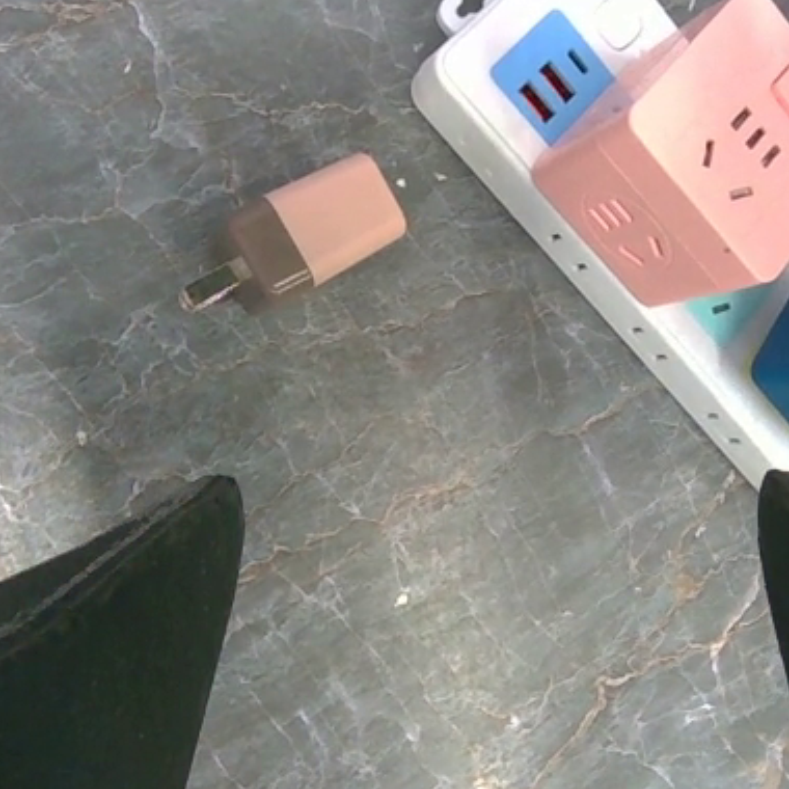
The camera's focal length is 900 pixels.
Query: Tell me whether the white power strip needs to go down or up in the image to reach the small pink charger at (704,167).
Result: Up
Query: Would you say the small tan charger at (320,225) is narrower than 50 millimetres? (Y/N)
Result: Y
Query: In the picture, is the small tan charger at (320,225) further left or further right than the white power strip?
Result: Left
Query: Taking the small pink charger at (704,167) as reference, does the small tan charger at (320,225) lie to the right or left of it in the picture?
Result: Left
